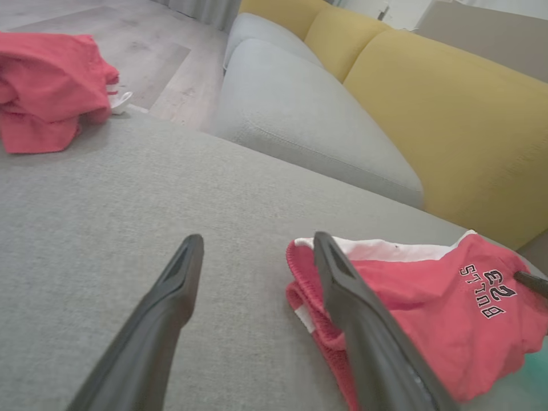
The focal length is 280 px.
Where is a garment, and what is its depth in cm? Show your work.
Position in the image: (40, 75)
Endpoints: (3, 145), (5, 32)
Span in the image = √((5 - 3)² + (145 - 32)²) = 113 px
Physical span ≈ 9.0 cm
Distance = focal length × physical span / span in the image = 280 × 9.0 / 113 = 22.3 cm
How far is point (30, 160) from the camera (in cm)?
23.1
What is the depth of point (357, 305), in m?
0.07
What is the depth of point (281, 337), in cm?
19.9
